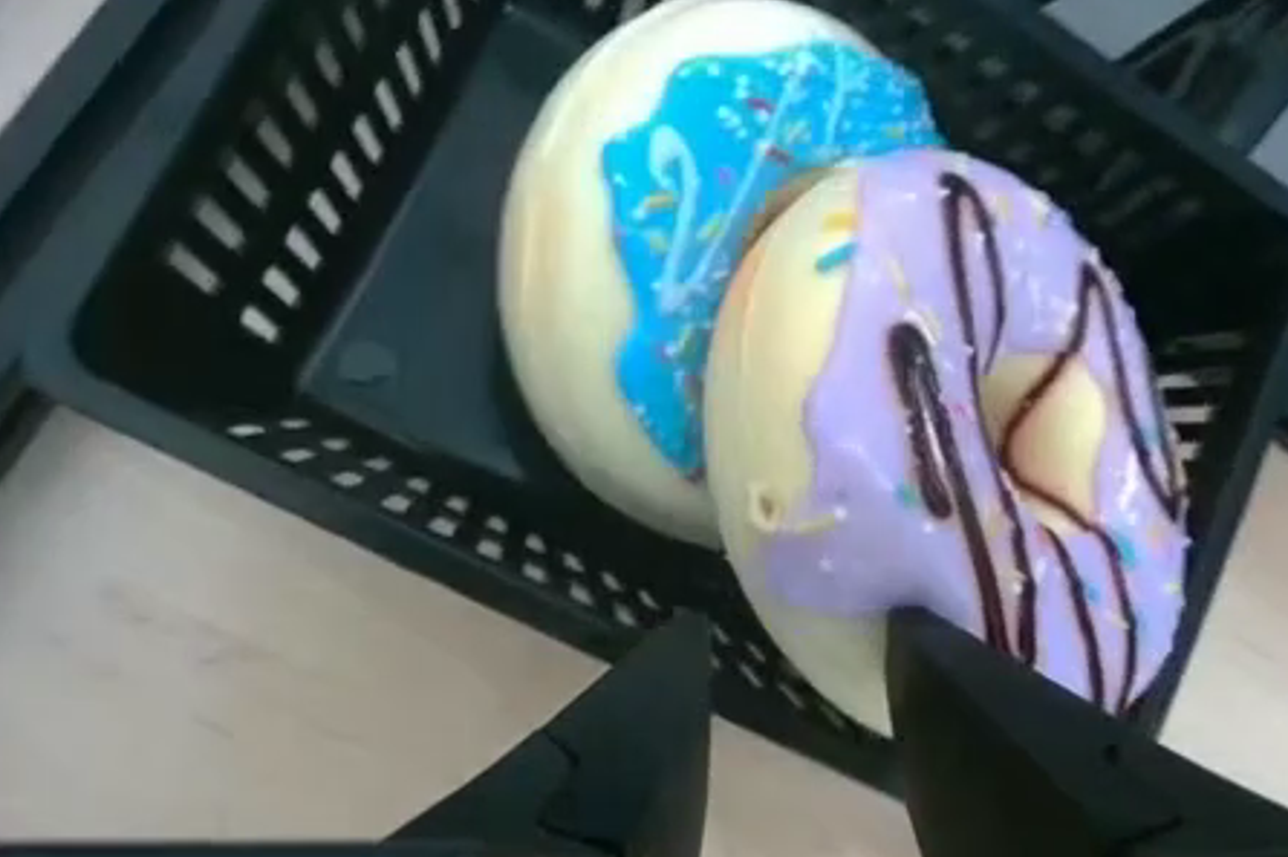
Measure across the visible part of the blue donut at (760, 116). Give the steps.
Physical size ~ 5.3 cm
Edge pixels: (616, 361), (842, 47)
Size in pixels = sqrt((842 - 616)**2 + (361 - 47)**2) = 387 px
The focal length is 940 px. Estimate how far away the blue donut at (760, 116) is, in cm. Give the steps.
Depth = focal length * physical size / size in pixels = 940 * 5.3 / 387 = 12.9 cm
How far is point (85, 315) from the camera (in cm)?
11.1
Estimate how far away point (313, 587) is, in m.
0.161
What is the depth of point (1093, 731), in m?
0.074
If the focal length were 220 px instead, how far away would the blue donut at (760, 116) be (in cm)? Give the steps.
Depth = focal length * physical size / size in pixels = 220 * 5.3 / 387 = 3.0 cm
